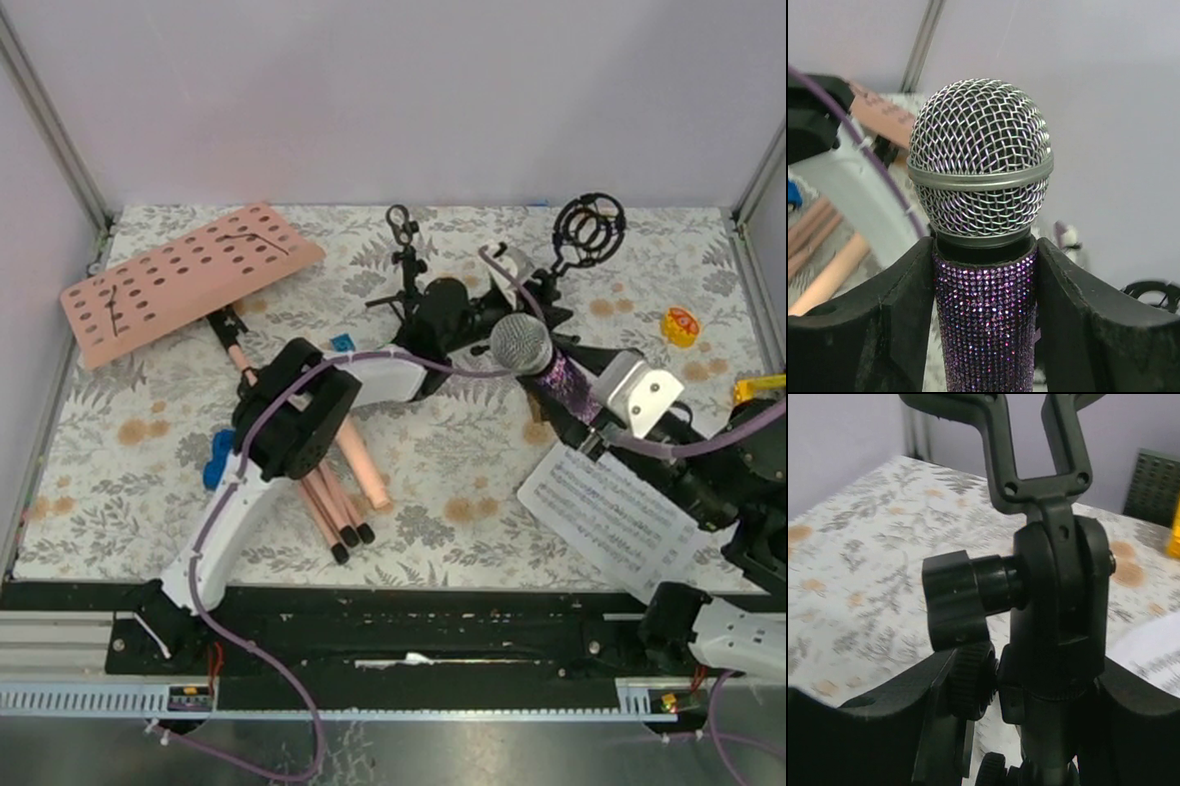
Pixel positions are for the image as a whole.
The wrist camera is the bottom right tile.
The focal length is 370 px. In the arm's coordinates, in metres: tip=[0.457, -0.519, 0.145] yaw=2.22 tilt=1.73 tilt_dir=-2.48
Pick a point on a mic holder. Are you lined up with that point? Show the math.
Mic holder: at (1051, 559)
Where the gripper would land if it went straight down: (1008, 766)
Error right in the image: about 0.003 m
Error up in the image: about -0.037 m, ignoring height (the point only appears above the landing spot because of the viewpoint)
Image right, in the arm's axes = (cos(yaw), sin(yaw)) = (cos(2.22), sin(2.22)) = (-0.605, 0.797)
Image up, in the arm's axes = (-sin(yaw), cos(yaw)) = (-0.797, -0.605)
Move = error right * image right + error up * image up = 0.003 * (-0.605, 0.797) + (-0.037) * (-0.797, -0.605) = (0.028, 0.025) m
New position = tip + move = (0.457, -0.519) + (0.028, 0.025) = (0.485, -0.494) m
Length of the move = sqrt(0.028^2 + 0.025^2) = 0.038 m
Lined up (within 0.02 m)? 0.038 >= 0.02, so no
